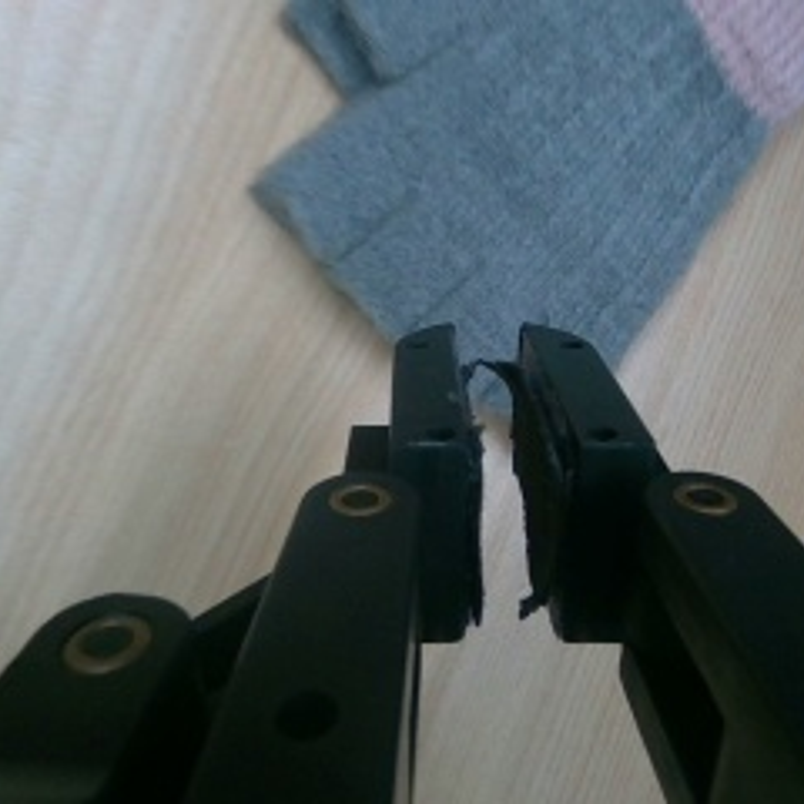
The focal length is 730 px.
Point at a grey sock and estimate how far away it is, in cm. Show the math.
Location: (500, 199)
Edge pixels: (436, 57), (639, 323)
Apparent span = √((639 - 436)² + (323 - 57)²) = 335 px
Physical span ≈ 8.4 cm
Depth = focal length · physical span / apparent span = 730 · 8.4 / 335 = 18.3 cm
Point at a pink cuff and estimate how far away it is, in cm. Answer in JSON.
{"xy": [782, 41], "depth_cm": 20.7}
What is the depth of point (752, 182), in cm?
20.2
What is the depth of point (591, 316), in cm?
18.6
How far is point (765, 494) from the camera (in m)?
0.197
